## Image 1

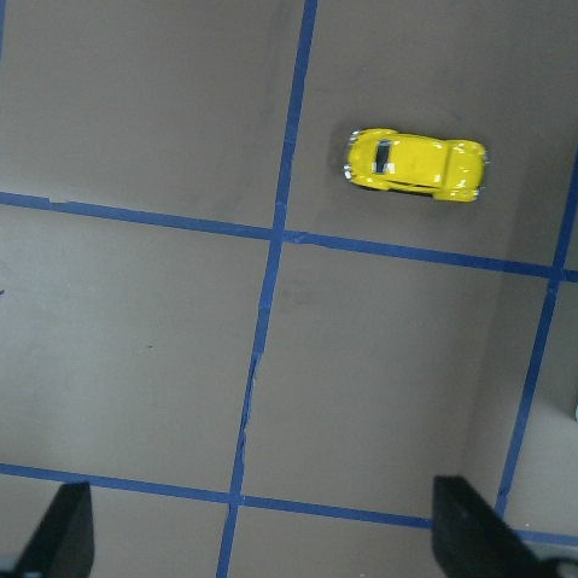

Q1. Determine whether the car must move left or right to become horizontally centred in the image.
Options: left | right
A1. left

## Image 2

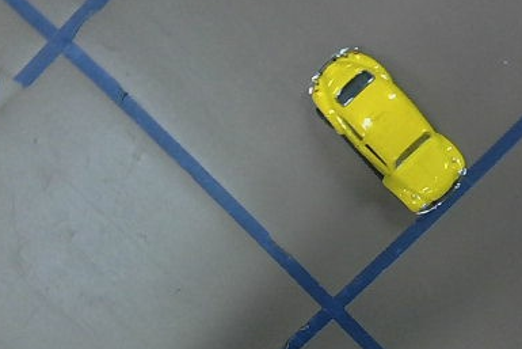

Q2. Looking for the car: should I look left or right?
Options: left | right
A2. right

